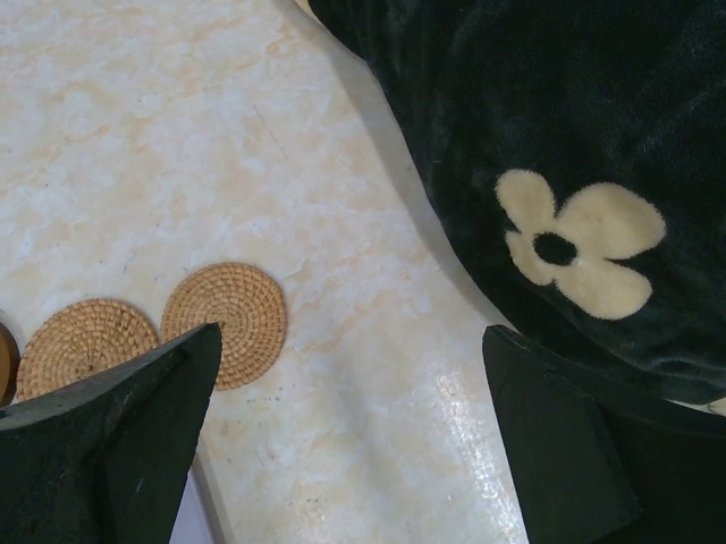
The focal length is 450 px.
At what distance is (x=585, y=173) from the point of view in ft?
0.682

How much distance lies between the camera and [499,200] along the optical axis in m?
0.268

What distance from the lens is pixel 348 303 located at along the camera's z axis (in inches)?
13.84

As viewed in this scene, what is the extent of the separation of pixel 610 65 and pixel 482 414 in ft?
0.785

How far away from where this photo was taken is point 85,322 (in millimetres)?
342

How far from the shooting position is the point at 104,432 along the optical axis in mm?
82

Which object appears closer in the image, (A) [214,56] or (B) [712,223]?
(B) [712,223]

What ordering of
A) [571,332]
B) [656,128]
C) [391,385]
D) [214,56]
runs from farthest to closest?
[214,56]
[391,385]
[571,332]
[656,128]

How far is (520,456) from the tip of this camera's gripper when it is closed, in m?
0.062

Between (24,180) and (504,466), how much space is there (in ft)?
1.495

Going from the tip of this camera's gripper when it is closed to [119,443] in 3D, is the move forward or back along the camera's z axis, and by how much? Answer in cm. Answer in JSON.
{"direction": "back", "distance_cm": 6.2}

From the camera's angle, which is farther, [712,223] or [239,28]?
[239,28]

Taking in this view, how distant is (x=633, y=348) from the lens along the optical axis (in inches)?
9.62

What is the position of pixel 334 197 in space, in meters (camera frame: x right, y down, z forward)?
(-0.024, -0.066, 0.377)

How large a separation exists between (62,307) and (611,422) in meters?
0.392

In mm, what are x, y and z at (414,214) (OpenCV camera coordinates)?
(43, -51, 373)

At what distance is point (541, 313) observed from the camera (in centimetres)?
29.8

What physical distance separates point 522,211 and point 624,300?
2.80 inches

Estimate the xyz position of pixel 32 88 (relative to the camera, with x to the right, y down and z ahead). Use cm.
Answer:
(-30.6, -17.3, 40.7)

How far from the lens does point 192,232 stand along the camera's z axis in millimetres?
368

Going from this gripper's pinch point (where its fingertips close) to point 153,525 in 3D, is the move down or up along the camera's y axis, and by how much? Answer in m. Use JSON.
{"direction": "down", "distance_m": 0.038}

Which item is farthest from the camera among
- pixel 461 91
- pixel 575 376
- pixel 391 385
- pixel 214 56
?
pixel 214 56

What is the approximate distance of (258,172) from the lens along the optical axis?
384 millimetres

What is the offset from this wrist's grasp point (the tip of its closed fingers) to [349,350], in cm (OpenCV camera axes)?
(-0.6, 3.7, 19.2)

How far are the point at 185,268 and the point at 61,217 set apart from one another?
0.391ft

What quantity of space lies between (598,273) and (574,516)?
6.70 inches
